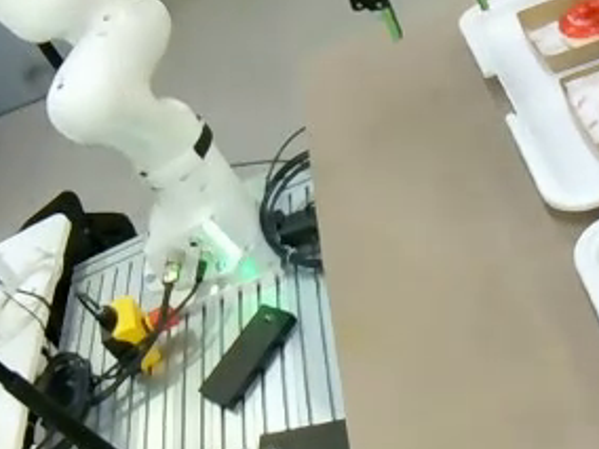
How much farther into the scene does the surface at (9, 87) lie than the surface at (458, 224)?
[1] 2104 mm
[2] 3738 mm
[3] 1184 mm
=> 2
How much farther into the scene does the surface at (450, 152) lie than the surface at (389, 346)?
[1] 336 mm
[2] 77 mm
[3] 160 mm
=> 3
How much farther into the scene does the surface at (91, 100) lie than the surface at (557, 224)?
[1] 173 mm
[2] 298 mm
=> 1
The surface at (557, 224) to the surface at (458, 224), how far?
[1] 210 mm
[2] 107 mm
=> 2
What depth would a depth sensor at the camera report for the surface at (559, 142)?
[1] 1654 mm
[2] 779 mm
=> 2
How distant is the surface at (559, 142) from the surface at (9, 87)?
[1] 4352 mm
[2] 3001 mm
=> 1
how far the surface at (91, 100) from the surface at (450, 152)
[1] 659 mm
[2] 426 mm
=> 2
